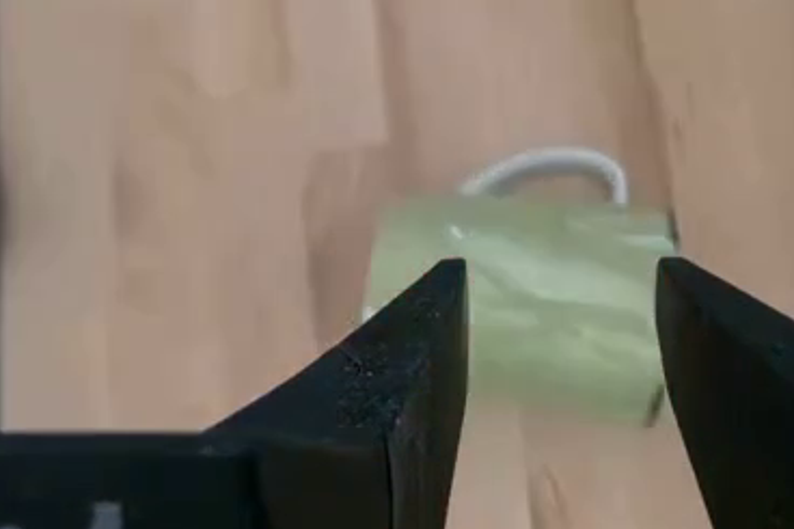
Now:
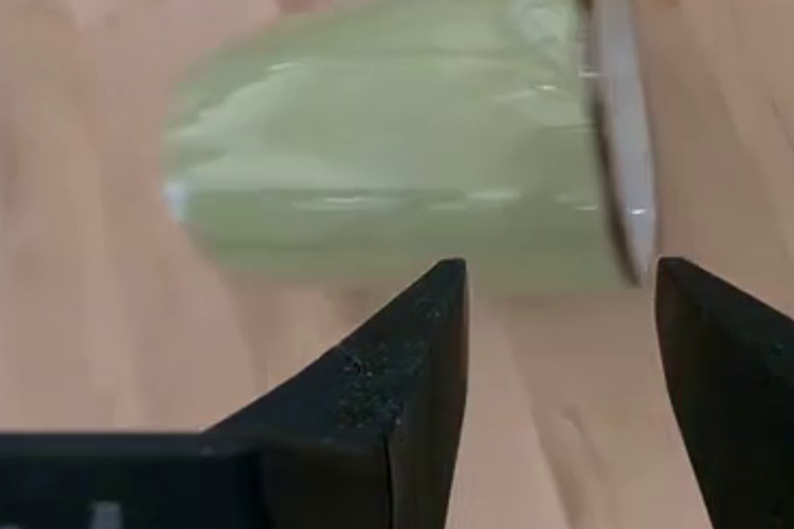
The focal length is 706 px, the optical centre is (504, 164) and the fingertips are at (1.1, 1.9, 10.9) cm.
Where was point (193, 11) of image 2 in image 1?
[311, 108]
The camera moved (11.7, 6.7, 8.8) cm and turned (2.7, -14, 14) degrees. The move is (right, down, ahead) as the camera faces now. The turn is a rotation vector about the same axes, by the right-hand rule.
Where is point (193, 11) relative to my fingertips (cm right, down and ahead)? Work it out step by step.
Match in image 1: (311, 108)
Lens distortion: small
Without the rotation = (311, 108) rotated by (-2.7, 14, -14) degrees = (483, 169)
Parallax in x = 483 - 193 = 290 px
Pixels from centre = 483 - 504 = -21 px
Depth = (focal length * move right - pixels from centre * move ahead) / parallax = (706 * 11.7 - (-21) * 8.8) / 290 = (8260.2 - (-184.8)) / 290 = 8445 / 290 = 29.1 cm
Right of the camera = (x - centre x) * depth / focal length = (193 - 504) * 29.1 / 706 = -12.8 cm
Down from the camera = (y - centre y) * depth / focal length = (11 - 164) * 29.1 / 706 = -6.3 cm
From the fingertips = (right, down, depth) - fingertips = (-12.8, -6.3, 29.1) - (1.1, 1.9, 10.9) = (-13.9, -8.2, 18.2) cm
Between the fingers? no
